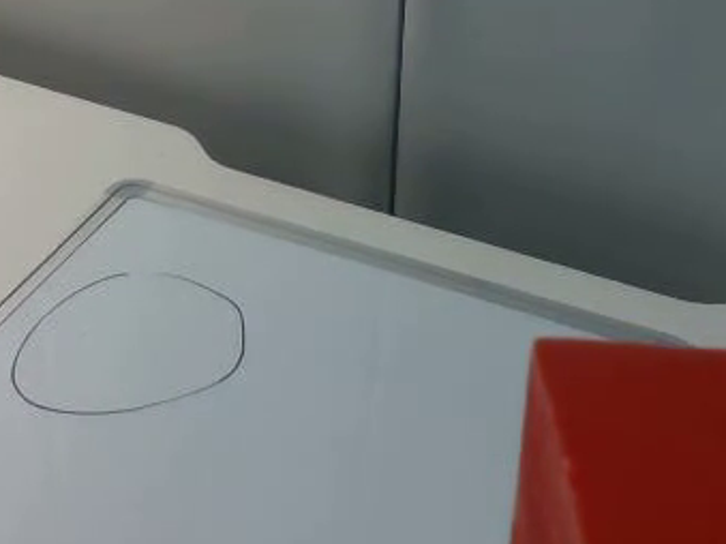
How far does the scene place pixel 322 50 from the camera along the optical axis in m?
0.907

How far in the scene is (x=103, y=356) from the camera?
29.24 inches

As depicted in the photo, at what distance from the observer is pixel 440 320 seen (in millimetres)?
779

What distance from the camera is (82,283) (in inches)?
31.25

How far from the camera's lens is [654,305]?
808 mm

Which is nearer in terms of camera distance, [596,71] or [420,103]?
[596,71]

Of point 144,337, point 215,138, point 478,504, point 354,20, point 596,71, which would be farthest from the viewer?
point 215,138

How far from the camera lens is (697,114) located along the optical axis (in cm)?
80.9

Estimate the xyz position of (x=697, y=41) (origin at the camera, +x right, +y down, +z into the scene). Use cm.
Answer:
(19.5, -13.4, 78.1)

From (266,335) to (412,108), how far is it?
0.224 m

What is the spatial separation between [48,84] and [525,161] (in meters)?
0.406

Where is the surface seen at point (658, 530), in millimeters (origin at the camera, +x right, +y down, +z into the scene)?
(22, 19, 96)

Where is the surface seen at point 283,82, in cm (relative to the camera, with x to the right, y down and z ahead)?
(-5.7, -13.6, 93.8)

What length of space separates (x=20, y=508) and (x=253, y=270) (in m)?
0.224

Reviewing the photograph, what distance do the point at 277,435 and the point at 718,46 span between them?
0.343 m

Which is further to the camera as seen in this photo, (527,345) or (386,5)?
(386,5)

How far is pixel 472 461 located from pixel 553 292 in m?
0.159

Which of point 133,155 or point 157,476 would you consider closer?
point 157,476

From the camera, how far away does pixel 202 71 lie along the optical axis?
969mm

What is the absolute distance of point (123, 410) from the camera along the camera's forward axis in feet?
2.323

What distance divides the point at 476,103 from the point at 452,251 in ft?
0.352

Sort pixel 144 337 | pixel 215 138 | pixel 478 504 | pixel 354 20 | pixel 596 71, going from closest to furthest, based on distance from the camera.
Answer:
pixel 478 504 < pixel 144 337 < pixel 596 71 < pixel 354 20 < pixel 215 138

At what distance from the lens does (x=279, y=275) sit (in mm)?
806
